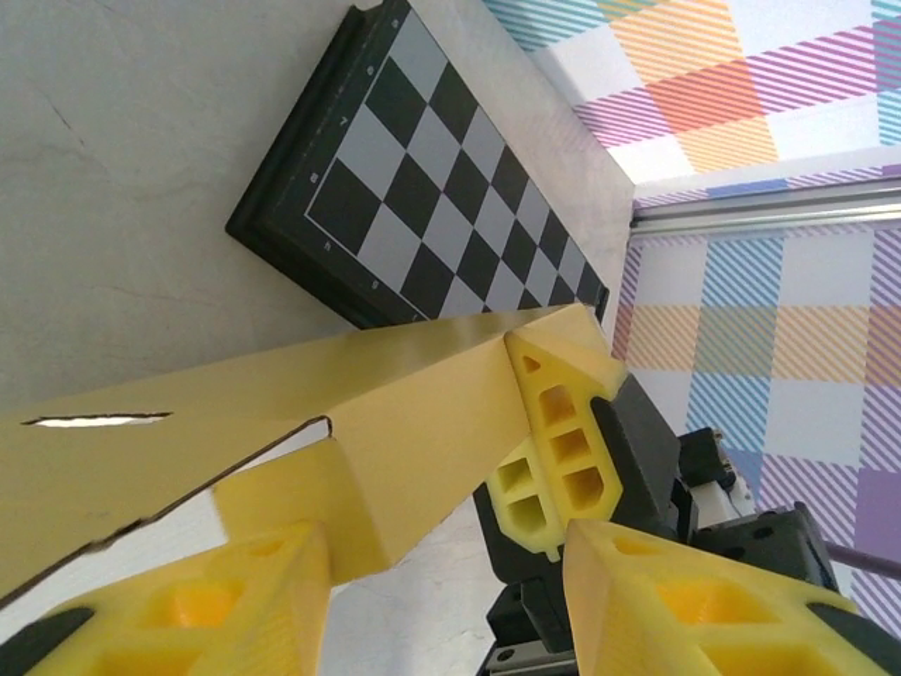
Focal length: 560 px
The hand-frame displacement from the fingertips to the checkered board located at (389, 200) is 32 millimetres to the left, 1 millimetre up and 268 millimetres forward.
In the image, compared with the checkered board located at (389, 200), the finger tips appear lower.
